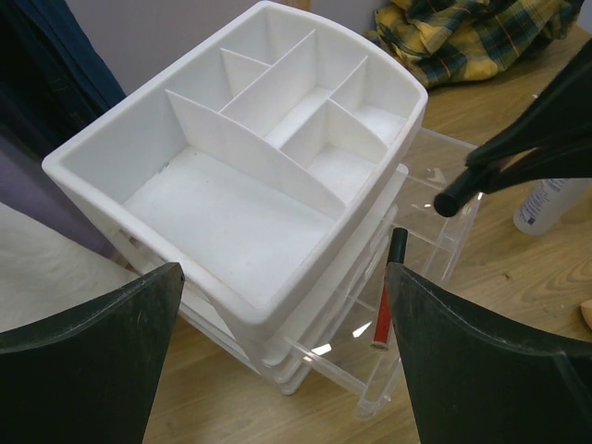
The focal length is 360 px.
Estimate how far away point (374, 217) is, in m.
0.331
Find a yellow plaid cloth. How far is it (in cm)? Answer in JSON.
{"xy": [447, 41], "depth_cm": 63.0}
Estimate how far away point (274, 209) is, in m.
0.266
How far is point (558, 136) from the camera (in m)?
0.136
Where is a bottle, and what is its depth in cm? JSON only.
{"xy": [551, 196], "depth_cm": 41.2}
